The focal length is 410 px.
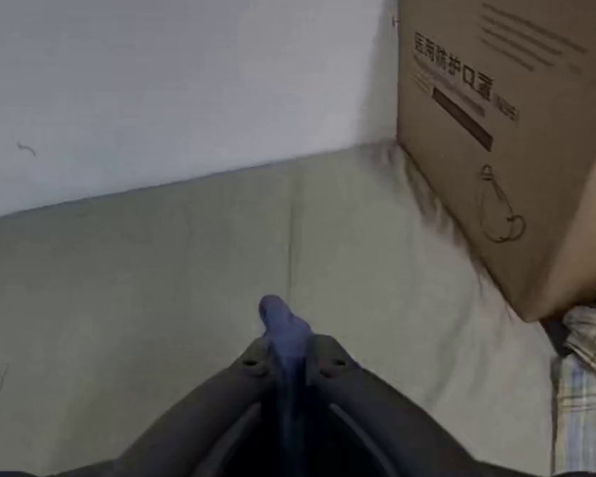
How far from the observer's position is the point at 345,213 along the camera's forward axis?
81.3 cm

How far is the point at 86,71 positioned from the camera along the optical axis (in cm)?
74.6

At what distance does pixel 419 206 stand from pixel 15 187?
98.7cm

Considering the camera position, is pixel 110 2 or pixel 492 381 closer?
pixel 492 381

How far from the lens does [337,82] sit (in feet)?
2.915

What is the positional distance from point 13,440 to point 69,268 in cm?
37.7

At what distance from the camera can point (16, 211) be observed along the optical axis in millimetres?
925

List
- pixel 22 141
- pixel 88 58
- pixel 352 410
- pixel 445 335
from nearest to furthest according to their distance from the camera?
1. pixel 352 410
2. pixel 445 335
3. pixel 88 58
4. pixel 22 141

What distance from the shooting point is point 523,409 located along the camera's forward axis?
48.0cm

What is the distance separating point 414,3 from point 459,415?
748 millimetres

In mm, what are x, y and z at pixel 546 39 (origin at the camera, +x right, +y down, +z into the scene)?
(313, -234, 399)

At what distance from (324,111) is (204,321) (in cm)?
56.6

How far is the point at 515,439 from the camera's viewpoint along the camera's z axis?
451mm

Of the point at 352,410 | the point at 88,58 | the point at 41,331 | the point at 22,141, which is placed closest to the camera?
the point at 352,410

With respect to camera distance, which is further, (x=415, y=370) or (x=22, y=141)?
(x=22, y=141)

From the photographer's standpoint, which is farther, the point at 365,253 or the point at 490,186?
the point at 365,253

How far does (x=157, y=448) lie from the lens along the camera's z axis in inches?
2.62

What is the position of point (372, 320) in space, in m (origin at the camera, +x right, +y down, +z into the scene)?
(0.116, 0.129, 0.623)

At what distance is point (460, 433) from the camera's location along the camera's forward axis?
0.473m

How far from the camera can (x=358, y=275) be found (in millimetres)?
693

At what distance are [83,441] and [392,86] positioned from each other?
3.143 ft

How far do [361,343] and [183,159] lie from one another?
610 mm

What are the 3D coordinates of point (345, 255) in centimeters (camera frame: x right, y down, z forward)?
(8.5, 3.2, 72.9)
